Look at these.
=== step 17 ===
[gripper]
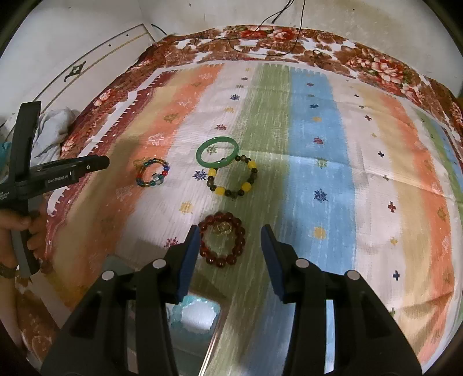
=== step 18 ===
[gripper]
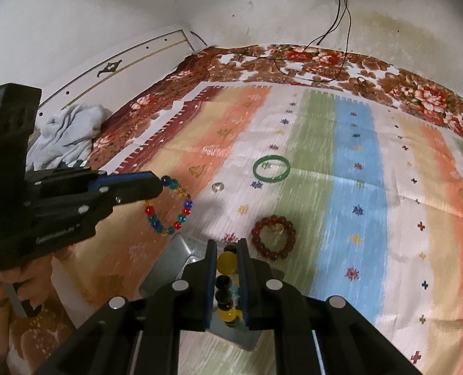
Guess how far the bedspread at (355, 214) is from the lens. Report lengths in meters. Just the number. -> 0.30
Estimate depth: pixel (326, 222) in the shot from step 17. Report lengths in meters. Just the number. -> 0.22
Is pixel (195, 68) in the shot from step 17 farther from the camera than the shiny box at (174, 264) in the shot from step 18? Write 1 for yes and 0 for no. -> 1
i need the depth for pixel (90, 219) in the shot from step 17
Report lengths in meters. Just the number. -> 0.26
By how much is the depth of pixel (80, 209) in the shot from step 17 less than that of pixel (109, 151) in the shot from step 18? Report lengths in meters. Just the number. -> 0.26
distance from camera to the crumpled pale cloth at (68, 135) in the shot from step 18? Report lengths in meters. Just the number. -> 0.49
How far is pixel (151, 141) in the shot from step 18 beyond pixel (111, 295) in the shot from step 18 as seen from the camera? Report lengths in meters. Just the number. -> 0.29
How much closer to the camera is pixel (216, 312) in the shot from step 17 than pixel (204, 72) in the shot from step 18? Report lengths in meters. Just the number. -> 0.67
